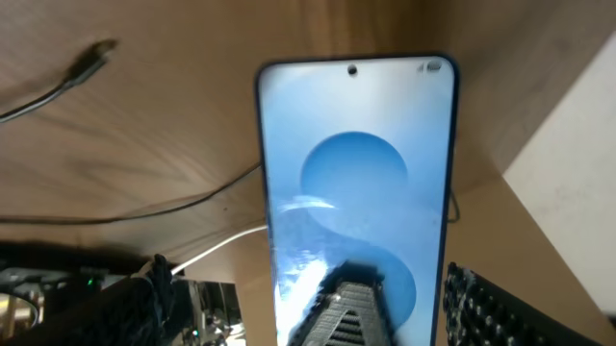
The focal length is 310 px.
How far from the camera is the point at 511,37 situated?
311 millimetres

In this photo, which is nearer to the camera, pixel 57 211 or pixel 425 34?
pixel 425 34

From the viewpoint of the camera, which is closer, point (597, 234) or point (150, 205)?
point (150, 205)

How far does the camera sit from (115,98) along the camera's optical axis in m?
0.22

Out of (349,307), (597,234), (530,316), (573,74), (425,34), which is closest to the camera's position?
(530,316)

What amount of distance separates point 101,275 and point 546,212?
0.88m

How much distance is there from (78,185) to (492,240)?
840 mm

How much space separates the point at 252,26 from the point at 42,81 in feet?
0.45

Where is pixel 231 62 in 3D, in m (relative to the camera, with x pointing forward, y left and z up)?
(0.230, 0.058, 0.081)

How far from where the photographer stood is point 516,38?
1.040 ft

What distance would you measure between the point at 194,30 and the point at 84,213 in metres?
0.26

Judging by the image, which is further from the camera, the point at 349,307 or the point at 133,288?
the point at 349,307

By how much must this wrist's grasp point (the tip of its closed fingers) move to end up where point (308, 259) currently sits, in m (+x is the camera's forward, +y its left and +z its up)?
(0.039, 0.000, -0.004)

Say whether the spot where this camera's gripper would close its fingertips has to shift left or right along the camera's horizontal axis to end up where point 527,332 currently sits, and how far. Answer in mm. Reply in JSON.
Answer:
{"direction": "right", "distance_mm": 47}

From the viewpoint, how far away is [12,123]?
0.21m

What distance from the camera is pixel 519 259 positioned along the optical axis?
742 mm

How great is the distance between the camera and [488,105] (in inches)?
16.90

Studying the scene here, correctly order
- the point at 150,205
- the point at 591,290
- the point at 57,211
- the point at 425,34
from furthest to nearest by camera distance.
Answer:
the point at 591,290, the point at 150,205, the point at 57,211, the point at 425,34

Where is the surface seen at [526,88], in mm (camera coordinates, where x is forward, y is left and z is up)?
(424, -295, 116)

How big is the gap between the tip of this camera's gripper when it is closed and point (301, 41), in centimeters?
19.1

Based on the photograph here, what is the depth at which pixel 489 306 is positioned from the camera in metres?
0.08

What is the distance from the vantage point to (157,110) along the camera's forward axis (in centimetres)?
24.7

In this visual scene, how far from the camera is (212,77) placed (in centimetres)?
23.6

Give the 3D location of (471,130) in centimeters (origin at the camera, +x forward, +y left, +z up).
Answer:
(48.7, -25.2, 6.7)

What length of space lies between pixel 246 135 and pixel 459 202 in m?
0.70

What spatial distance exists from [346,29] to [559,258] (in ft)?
2.61

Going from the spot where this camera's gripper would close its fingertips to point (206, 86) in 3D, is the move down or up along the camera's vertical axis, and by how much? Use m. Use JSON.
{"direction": "up", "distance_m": 0.101}
